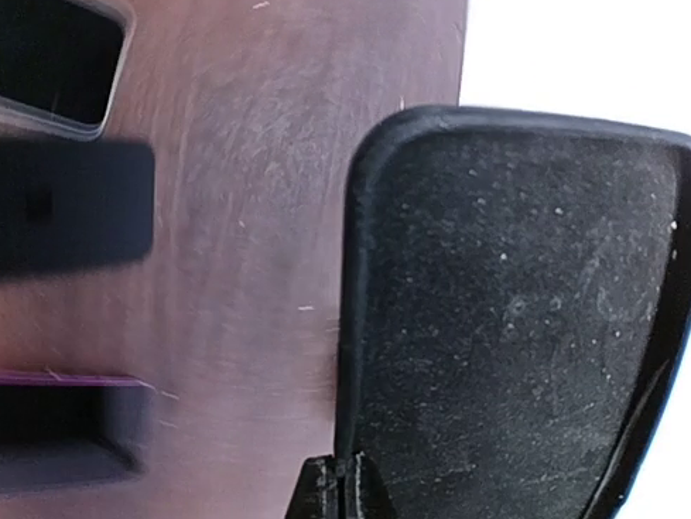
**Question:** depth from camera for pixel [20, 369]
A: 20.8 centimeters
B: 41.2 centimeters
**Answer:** A: 20.8 centimeters

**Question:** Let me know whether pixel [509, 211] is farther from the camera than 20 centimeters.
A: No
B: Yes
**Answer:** A: No

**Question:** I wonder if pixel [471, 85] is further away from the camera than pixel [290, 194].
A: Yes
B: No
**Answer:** A: Yes

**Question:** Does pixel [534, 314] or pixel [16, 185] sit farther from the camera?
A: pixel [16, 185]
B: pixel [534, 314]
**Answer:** A: pixel [16, 185]

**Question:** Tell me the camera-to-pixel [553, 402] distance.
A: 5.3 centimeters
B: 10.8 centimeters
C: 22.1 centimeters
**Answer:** B: 10.8 centimeters

